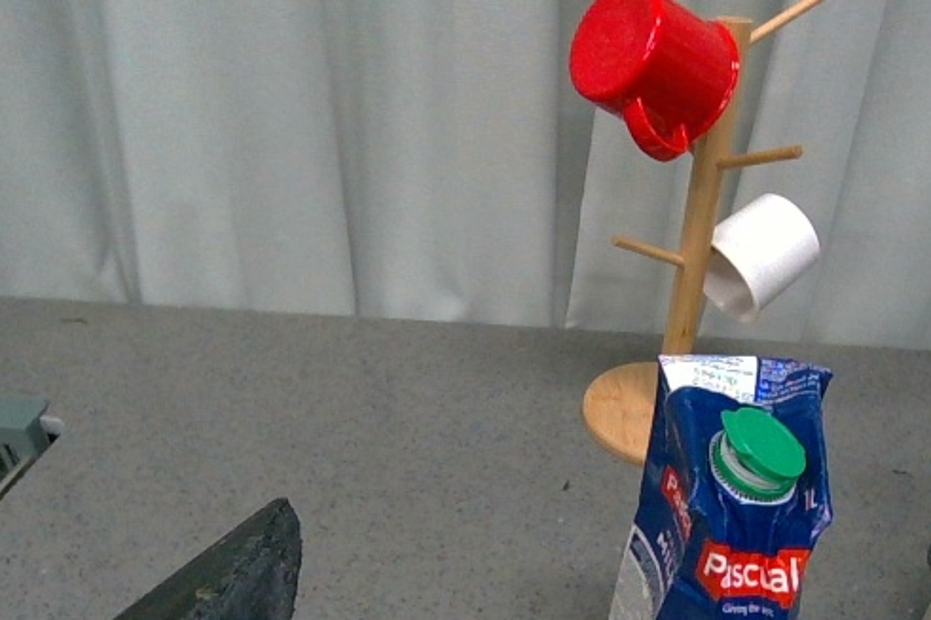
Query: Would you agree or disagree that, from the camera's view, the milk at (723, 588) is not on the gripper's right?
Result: Disagree
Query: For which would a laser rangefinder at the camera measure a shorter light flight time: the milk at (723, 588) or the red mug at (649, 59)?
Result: The milk
